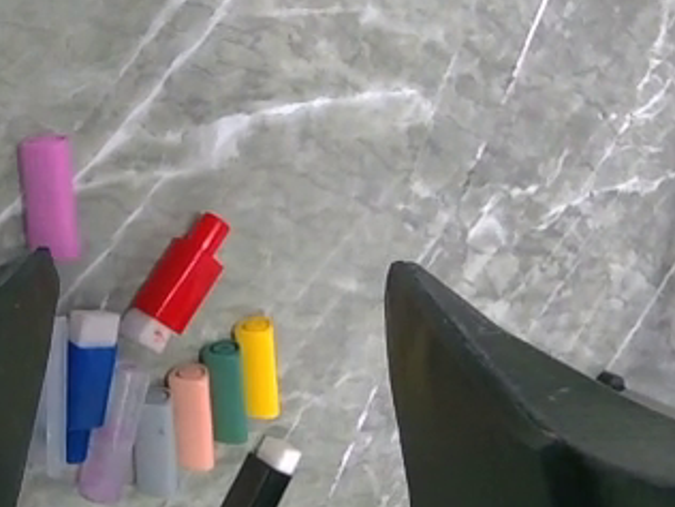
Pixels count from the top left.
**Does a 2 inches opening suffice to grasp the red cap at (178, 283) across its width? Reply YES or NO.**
YES

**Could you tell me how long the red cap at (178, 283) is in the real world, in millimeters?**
33 millimeters end to end.

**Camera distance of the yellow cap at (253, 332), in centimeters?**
Around 25.6 centimeters.

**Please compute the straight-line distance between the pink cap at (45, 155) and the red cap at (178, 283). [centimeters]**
It's about 5.3 centimeters.

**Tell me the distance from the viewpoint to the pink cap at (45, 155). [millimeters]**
That's 204 millimeters.

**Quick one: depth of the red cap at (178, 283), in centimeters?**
Its depth is about 23.1 centimeters.

